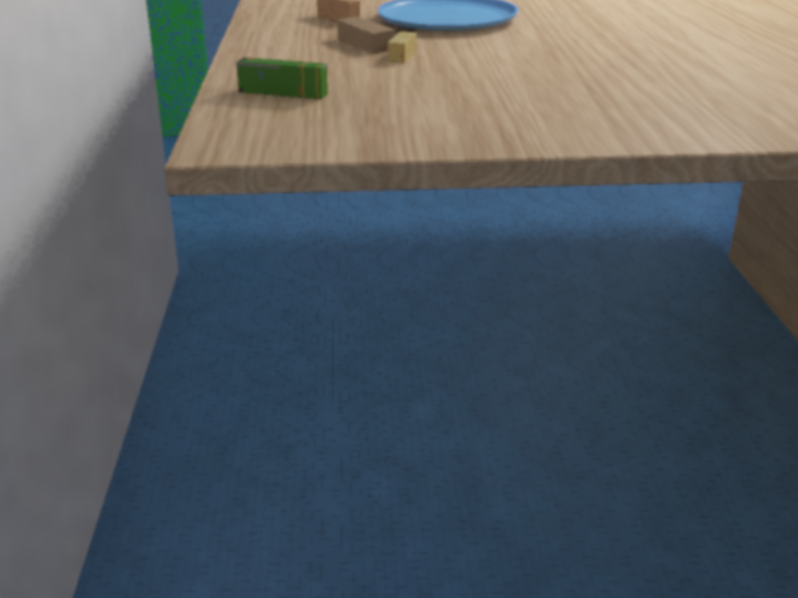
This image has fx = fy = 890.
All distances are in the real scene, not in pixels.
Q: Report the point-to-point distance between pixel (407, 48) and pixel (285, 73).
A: approximately 20 centimetres
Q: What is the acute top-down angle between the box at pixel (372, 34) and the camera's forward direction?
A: approximately 33 degrees
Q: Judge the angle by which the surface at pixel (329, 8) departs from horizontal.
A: approximately 90 degrees
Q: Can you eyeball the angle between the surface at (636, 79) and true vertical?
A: approximately 90 degrees
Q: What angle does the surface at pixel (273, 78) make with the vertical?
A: approximately 0 degrees
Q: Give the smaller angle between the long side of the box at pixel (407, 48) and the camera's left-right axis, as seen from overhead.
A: approximately 74 degrees
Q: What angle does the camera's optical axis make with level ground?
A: approximately 30 degrees
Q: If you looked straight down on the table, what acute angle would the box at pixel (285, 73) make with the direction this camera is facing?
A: approximately 74 degrees
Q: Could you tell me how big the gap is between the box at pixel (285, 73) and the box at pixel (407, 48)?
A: approximately 15 centimetres
